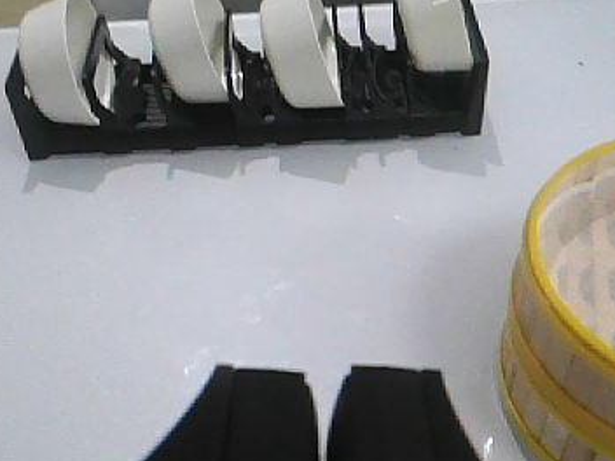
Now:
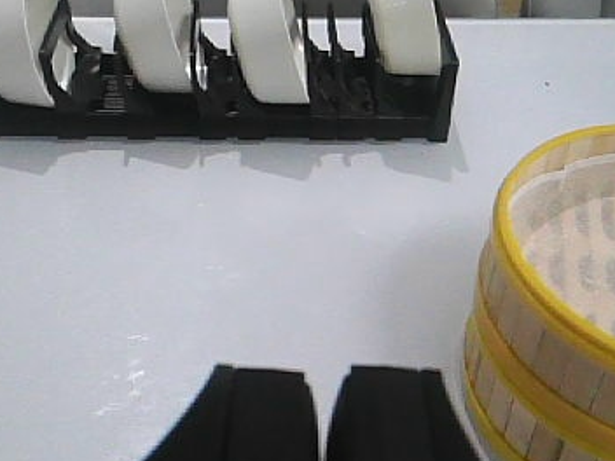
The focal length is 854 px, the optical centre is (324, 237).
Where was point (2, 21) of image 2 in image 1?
[45, 51]
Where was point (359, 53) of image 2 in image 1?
[390, 46]
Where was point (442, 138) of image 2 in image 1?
[476, 131]
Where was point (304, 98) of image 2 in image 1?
[338, 101]
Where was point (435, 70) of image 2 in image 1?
[466, 67]
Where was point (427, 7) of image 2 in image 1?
[455, 8]
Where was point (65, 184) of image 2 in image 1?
[115, 200]
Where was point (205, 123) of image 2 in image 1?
[242, 131]
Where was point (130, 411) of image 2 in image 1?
hidden
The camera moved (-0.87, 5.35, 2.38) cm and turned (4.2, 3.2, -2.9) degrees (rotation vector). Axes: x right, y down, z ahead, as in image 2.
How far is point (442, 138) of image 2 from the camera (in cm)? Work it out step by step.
In image 1: (476, 131)
Lens distortion: small
With the camera's turn undone = (476, 131) rotated by (-4.2, -3.2, 2.9) degrees = (430, 201)
Parallax in y = 201 - 138 = 63 px
Pixels from centre = 201 - 237 = -36 px
Depth = (focal length · move down - pixels from centre · move ahead) / parallax = (854 · 5.35 - (-36) · 2.38) / 63 = (4568.9 - (-85.68)) / 63 = 4654.58 / 63 = 73.9 cm
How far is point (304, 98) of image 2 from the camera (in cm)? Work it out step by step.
In image 1: (338, 101)
Lens distortion: small
With the camera's turn undone = (338, 101) rotated by (-4.2, -3.2, 2.9) degrees = (296, 164)
Parallax in y = 164 - 98 = 66 px
Pixels from centre = 164 - 237 = -73 px
Depth = (focal length · move down - pixels from centre · move ahead) / parallax = (854 · 5.35 - (-73) · 2.38) / 66 = (4568.9 - (-173.74)) / 66 = 4742.64 / 66 = 71.9 cm
